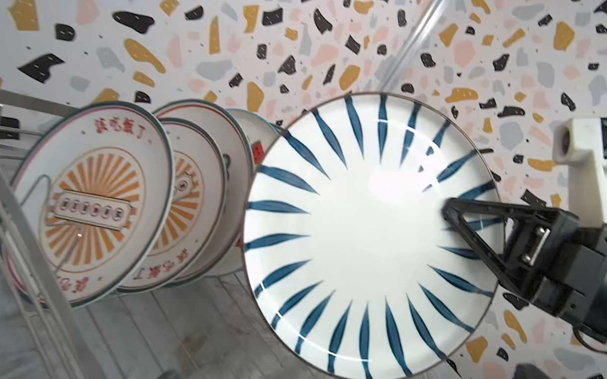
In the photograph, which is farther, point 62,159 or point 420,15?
point 420,15

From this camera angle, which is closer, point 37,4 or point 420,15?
point 37,4

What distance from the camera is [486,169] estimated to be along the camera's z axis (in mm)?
253

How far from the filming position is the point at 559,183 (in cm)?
64.3

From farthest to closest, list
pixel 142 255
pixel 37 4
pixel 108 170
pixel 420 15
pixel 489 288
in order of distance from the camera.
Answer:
pixel 420 15 → pixel 37 4 → pixel 108 170 → pixel 142 255 → pixel 489 288

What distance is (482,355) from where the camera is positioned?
2.224 ft

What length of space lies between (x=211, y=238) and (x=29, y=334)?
0.16 meters

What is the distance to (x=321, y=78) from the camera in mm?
772

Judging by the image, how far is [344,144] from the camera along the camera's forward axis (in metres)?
0.26

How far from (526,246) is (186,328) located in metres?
0.36

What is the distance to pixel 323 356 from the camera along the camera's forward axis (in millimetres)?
236

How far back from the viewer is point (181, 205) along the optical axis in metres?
0.38

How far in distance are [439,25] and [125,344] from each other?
898 mm

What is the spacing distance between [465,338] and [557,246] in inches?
3.62

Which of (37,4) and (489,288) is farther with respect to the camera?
(37,4)

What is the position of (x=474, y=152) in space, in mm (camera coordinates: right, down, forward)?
(139, -27, 253)

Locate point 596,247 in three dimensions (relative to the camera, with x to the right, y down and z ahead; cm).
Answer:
(18.8, 3.5, 18.8)

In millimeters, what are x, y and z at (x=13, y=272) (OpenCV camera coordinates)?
(-253, 69, 330)

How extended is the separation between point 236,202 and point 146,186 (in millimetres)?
81

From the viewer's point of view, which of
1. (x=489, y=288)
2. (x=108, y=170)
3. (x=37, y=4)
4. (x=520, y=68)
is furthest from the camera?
(x=520, y=68)

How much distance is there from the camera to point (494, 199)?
0.25 meters

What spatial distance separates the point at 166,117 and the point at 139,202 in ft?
0.39

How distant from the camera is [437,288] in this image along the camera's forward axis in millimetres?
249
